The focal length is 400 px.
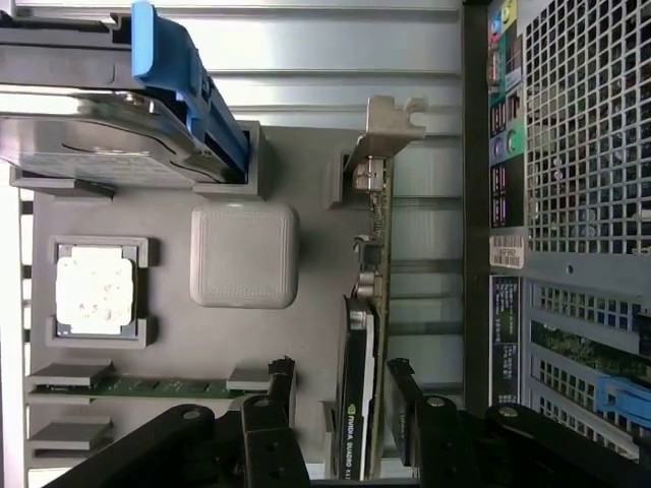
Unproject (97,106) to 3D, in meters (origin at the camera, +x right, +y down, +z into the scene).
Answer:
(-0.057, -0.036, 0.099)

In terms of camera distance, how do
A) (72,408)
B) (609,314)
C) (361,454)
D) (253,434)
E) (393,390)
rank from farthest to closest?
1. (72,408)
2. (361,454)
3. (609,314)
4. (393,390)
5. (253,434)

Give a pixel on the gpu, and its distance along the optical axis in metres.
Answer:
[372,265], 0.178 metres

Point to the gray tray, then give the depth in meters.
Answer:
[167,218], 0.244 meters

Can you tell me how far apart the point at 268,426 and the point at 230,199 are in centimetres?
16.7

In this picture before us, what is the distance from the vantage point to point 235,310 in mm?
246

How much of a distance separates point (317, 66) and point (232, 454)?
22.7cm

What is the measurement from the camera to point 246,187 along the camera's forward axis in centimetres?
20.6

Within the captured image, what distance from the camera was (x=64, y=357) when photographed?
0.787ft

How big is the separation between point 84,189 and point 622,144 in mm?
243

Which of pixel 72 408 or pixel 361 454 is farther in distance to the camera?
pixel 72 408

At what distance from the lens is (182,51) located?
9.6cm

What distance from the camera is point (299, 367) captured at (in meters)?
0.249

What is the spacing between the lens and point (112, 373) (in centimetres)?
24.2

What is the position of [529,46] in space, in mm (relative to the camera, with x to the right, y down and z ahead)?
(101, -100, 195)

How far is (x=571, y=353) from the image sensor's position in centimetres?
19.3

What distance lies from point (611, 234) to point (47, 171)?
242 mm

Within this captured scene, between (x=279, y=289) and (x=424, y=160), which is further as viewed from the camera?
(x=424, y=160)

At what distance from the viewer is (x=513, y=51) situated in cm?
20.9
